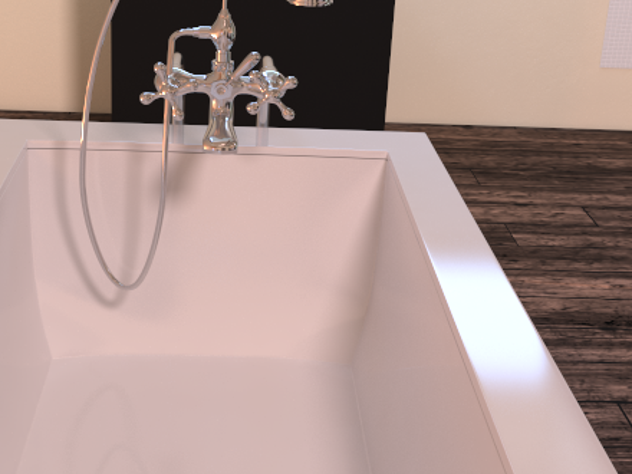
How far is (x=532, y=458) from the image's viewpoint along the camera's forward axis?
120cm

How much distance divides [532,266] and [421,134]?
1388 mm

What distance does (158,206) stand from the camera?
2.23 m

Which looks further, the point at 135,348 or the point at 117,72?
the point at 117,72

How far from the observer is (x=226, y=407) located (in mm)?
2076

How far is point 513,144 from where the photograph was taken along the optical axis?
16.4 ft

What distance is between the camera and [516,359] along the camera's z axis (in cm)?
141

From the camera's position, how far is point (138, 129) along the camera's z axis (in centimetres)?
229

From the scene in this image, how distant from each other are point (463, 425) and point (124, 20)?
2.75m

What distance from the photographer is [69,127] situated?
7.51ft

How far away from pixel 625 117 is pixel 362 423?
3558 millimetres

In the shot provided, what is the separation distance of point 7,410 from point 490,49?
361 cm

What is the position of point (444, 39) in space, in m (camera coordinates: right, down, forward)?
(0.52, -0.79, 5.13)

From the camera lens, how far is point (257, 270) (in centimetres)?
226

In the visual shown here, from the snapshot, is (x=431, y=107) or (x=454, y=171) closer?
(x=454, y=171)

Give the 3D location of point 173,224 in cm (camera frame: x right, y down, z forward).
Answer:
(-25, -2, 224)

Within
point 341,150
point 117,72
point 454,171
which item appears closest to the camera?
point 341,150

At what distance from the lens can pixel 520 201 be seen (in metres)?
4.26

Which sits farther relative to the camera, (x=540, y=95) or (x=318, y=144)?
(x=540, y=95)

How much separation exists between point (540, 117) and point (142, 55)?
6.46ft

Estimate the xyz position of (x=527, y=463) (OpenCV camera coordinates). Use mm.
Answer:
(199, 212, 1191)

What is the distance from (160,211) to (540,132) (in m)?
3.39

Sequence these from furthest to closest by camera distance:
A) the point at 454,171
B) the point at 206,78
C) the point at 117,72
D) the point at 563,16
the point at 563,16
the point at 454,171
the point at 117,72
the point at 206,78
